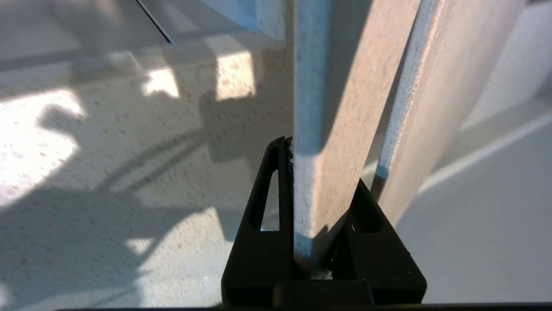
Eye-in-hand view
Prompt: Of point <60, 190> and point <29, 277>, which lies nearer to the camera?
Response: Should be point <60, 190>.

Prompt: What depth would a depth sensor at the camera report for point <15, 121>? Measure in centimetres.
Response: 12.7 cm or so.

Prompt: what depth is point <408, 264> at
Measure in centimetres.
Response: 7.3 cm from the camera.

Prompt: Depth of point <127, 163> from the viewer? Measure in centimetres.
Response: About 16.6 cm from the camera.

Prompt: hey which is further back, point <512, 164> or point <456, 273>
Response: Point <512, 164>, by depth.

